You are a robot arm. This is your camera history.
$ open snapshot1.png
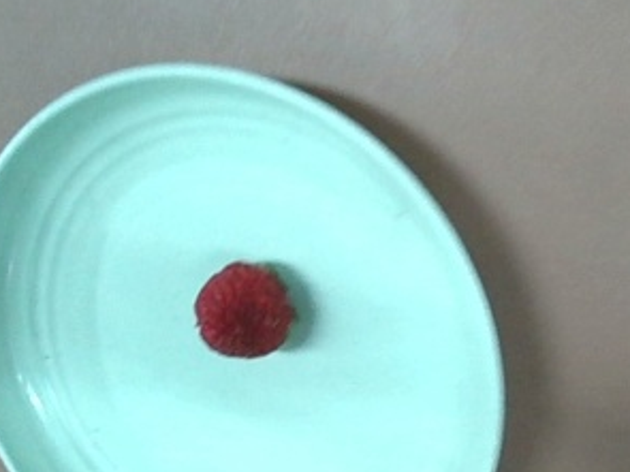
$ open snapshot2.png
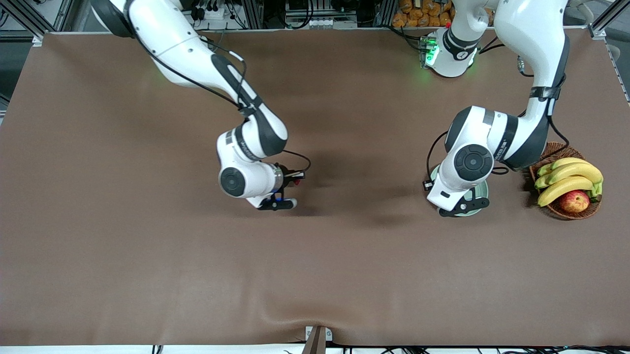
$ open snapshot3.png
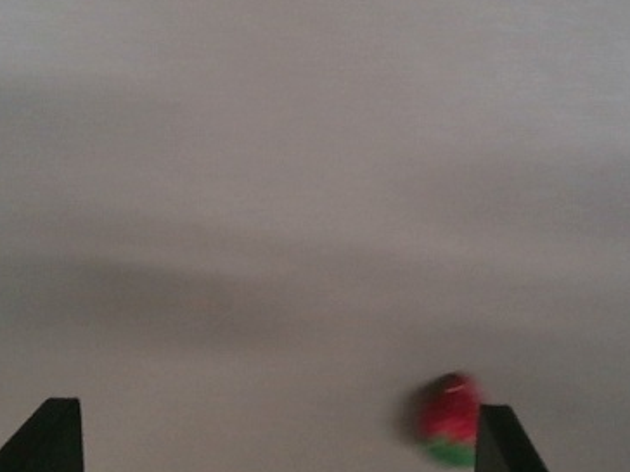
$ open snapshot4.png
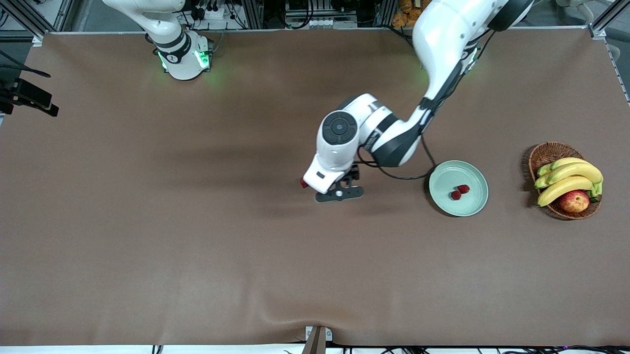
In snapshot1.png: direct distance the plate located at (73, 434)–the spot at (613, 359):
20 cm
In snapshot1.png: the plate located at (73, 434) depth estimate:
32 cm
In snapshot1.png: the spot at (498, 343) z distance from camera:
26 cm
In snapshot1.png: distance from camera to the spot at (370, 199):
26 cm
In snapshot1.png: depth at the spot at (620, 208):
24 cm
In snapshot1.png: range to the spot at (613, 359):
25 cm
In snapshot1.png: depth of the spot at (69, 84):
30 cm
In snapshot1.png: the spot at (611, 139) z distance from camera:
24 cm
